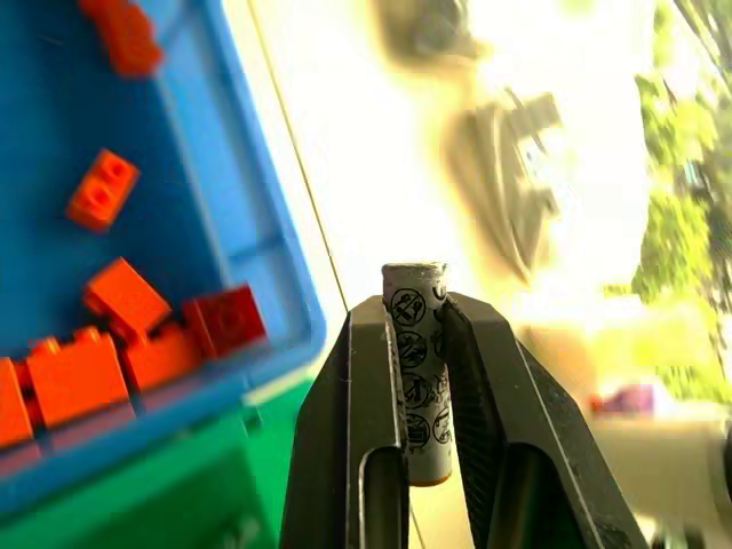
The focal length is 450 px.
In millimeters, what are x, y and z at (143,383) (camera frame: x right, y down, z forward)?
(-87, 44, 180)

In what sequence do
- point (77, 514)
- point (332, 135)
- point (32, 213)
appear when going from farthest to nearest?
point (332, 135) > point (32, 213) > point (77, 514)

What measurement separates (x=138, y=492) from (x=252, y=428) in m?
0.04

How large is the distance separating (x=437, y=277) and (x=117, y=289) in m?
0.15

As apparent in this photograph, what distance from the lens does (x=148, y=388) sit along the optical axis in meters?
0.18

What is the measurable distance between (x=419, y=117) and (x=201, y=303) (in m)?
0.26

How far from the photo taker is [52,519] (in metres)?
0.12

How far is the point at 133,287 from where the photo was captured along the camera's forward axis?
0.622 feet

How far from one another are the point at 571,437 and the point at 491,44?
0.40m

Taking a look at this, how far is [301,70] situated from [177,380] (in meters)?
0.23

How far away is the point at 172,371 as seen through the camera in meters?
0.19

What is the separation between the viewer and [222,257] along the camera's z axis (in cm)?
22.3

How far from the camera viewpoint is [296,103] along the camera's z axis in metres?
0.30

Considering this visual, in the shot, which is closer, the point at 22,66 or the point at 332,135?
the point at 22,66

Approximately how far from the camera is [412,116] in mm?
376

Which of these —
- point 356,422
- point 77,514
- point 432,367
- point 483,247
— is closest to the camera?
point 356,422

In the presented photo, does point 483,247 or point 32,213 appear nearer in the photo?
point 32,213

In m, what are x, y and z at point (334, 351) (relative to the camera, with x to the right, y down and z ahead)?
(-0.004, 0.013, 0.078)

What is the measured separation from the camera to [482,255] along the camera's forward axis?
1.330ft

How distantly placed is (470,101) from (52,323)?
0.39 m

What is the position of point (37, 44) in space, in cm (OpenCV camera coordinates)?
(-14.5, -10.3, 20.0)

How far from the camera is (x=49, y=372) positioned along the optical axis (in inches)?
6.34

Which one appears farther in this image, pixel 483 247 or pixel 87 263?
pixel 483 247
